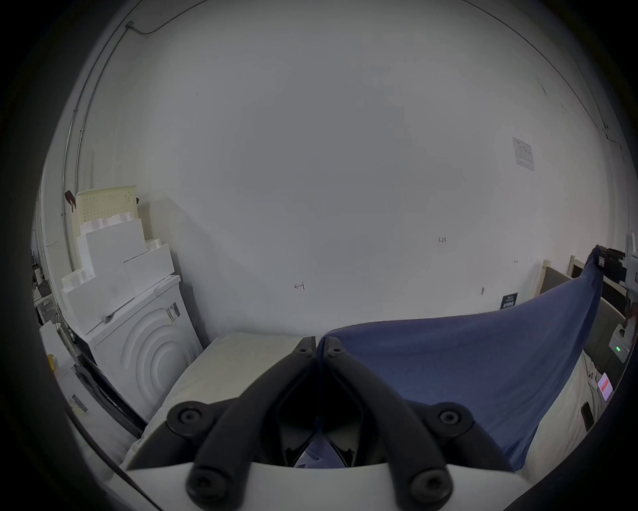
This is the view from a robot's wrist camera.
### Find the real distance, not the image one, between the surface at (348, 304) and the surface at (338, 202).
Somewhere around 44.2 cm.

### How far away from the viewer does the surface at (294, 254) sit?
Close to 77.6 cm.

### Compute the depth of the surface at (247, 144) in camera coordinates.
It's about 65.5 cm away.

